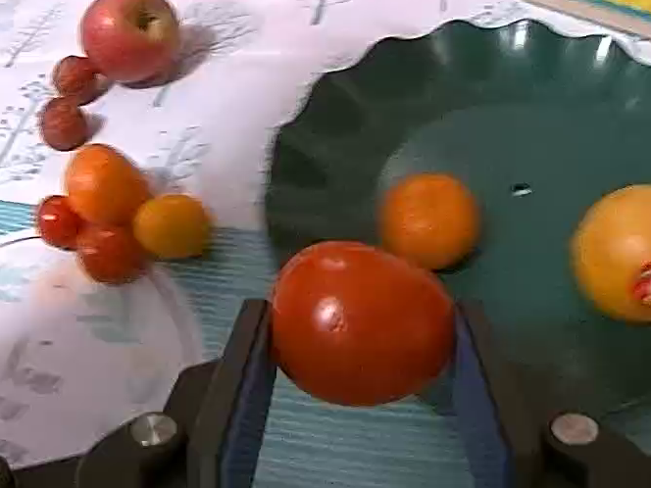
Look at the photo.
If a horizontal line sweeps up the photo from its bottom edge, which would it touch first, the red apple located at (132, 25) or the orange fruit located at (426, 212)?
The orange fruit
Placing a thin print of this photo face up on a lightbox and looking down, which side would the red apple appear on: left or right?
Left
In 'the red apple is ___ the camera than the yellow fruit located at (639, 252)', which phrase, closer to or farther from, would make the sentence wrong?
Closer to
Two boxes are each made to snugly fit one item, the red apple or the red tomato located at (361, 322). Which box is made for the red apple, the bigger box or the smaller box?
The bigger box
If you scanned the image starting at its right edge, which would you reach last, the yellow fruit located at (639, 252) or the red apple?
The red apple
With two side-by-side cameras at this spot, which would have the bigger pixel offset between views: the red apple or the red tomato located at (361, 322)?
The red tomato
